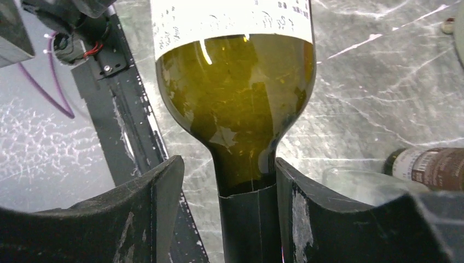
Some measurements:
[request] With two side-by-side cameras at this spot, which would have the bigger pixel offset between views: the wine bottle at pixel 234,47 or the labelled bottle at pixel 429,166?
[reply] the wine bottle
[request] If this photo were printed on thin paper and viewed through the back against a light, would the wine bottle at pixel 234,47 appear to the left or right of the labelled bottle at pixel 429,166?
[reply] right
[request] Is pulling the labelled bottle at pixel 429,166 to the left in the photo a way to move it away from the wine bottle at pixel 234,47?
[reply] no
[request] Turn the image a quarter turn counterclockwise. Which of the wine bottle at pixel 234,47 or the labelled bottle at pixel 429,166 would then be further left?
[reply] the wine bottle
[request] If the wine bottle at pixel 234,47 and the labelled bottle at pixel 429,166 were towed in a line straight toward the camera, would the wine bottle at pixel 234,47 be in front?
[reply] yes
